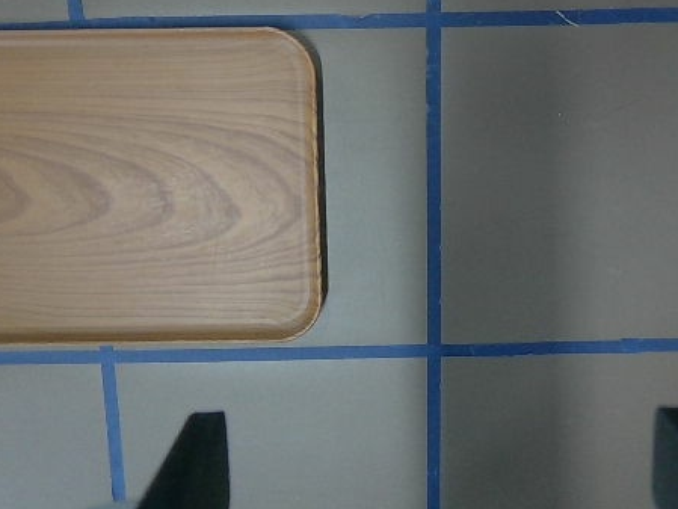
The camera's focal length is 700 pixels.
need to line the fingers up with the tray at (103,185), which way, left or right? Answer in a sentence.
Relative to the gripper, the tray at (103,185) is on the left.
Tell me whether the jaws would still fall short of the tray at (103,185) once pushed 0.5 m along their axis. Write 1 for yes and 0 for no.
0
